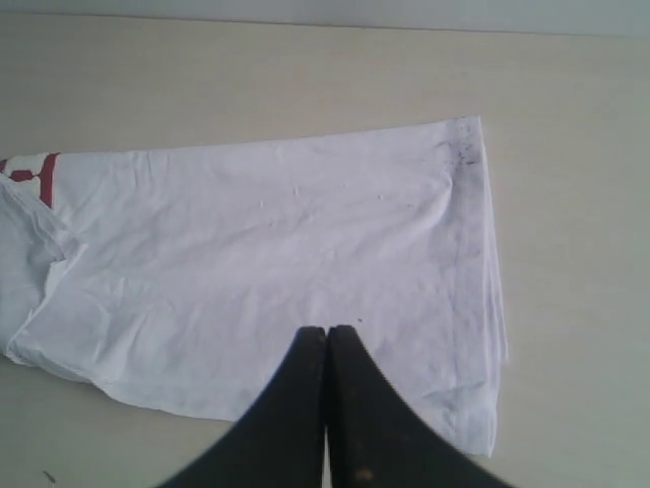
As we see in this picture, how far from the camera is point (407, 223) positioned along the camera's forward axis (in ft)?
1.373

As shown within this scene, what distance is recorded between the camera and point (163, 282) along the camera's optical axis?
1.425 ft

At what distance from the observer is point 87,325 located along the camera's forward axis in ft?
1.389

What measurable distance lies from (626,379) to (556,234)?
0.113m

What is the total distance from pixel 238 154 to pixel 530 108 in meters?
0.275

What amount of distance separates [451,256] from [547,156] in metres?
0.125

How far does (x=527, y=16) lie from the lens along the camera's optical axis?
47.8 cm

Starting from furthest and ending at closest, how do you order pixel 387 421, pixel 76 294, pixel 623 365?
1. pixel 76 294
2. pixel 623 365
3. pixel 387 421

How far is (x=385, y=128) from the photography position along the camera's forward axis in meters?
0.475

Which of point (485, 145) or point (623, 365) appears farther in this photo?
point (485, 145)

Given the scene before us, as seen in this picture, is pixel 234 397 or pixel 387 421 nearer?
pixel 387 421

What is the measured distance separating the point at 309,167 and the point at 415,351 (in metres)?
0.195

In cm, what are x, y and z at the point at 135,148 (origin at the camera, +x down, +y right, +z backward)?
(-8.0, -19.5, -52.3)

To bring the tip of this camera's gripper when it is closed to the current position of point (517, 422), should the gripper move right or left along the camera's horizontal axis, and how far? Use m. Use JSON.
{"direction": "right", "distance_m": 0.126}

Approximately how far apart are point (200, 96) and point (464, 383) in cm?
39.2

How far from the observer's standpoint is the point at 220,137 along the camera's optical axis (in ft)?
1.671

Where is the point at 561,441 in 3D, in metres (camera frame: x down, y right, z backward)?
(0.138, 0.152, -0.324)

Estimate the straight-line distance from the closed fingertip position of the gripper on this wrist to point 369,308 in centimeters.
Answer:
27.3

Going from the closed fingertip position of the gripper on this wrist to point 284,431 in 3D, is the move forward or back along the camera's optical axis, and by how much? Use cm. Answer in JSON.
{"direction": "back", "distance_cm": 4.6}

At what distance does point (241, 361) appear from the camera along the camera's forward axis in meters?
0.389

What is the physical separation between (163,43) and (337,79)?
0.232m

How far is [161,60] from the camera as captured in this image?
585mm

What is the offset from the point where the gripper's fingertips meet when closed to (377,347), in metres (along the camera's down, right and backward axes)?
(0.057, 0.038, -0.253)

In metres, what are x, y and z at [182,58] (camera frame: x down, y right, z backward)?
(-0.192, -0.163, -0.580)

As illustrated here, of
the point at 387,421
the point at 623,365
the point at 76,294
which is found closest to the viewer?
the point at 387,421

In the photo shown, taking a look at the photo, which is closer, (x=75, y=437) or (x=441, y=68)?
(x=75, y=437)

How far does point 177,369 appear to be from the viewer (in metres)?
0.394
